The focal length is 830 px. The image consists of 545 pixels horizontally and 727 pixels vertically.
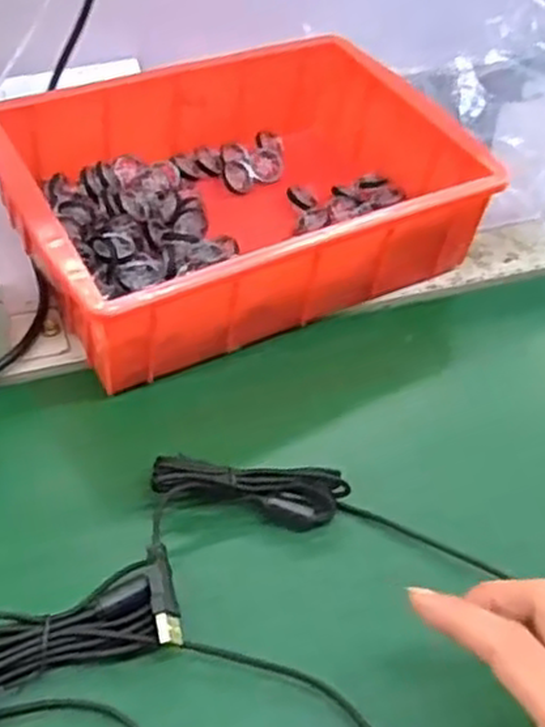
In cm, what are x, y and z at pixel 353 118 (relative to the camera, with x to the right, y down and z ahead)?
(6.2, -19.0, 63.7)

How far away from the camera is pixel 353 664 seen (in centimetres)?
38.9

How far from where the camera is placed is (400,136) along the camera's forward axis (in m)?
0.591

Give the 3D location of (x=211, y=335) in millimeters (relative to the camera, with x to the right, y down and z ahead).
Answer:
(-37, -17, 487)

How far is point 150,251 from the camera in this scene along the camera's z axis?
0.537 m

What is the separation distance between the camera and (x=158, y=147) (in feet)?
1.976

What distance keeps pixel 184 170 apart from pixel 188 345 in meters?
0.175

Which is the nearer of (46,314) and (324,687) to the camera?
(324,687)

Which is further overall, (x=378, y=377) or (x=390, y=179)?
(x=390, y=179)

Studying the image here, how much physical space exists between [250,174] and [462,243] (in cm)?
16.2

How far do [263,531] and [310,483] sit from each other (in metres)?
0.036

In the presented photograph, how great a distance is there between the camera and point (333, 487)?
44.2cm

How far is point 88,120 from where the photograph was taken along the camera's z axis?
0.560 metres

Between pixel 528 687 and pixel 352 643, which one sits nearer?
pixel 528 687

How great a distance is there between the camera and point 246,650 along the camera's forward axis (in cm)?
38.0

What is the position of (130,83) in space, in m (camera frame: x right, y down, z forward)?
(-0.099, -0.196, 0.561)

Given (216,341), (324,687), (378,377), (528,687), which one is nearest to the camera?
(528,687)

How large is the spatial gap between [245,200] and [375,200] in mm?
96

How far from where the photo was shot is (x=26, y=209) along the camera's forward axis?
0.466 meters

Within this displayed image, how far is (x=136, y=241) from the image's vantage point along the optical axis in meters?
0.531

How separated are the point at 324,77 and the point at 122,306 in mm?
298

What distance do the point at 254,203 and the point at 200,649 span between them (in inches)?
13.24

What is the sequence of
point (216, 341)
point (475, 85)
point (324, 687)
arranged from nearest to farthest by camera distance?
point (324, 687) < point (216, 341) < point (475, 85)
